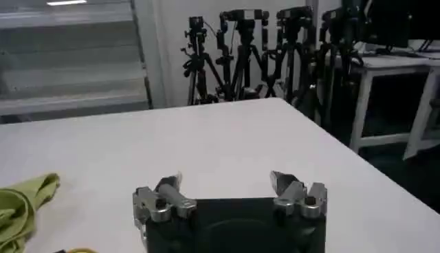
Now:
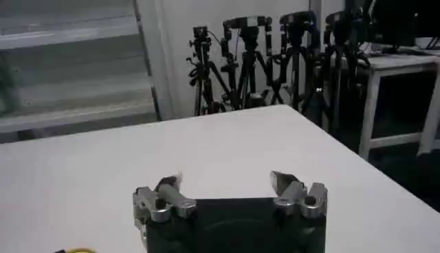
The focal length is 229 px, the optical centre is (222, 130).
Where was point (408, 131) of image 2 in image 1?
[397, 131]
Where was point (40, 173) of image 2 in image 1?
[25, 157]
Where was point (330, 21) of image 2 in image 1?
[326, 18]
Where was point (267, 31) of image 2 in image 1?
[263, 25]
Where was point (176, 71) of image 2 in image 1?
[170, 61]
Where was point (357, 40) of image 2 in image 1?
[352, 39]
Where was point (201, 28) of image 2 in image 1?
[197, 18]
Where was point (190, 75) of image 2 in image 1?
[185, 66]
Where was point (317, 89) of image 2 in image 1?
[310, 86]
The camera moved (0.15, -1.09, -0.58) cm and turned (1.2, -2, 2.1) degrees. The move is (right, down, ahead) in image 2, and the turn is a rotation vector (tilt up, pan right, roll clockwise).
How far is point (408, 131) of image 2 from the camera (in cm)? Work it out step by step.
In image 1: (397, 131)
Lens distortion: small
Without the rotation = (397, 131) rotated by (-1.2, 2, -2.1) degrees = (410, 129)
Disparity in x = 410 − 408 = 2 px, too small to triangulate
Depth ≈ 142.0 cm
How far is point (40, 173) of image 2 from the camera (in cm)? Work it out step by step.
In image 1: (25, 157)
Lens distortion: small
Without the rotation = (25, 157) rotated by (-1.2, 2, -2.1) degrees = (39, 168)
Disparity in y = 168 − 173 = -5 px, too small to triangulate
Depth ≈ 47.8 cm
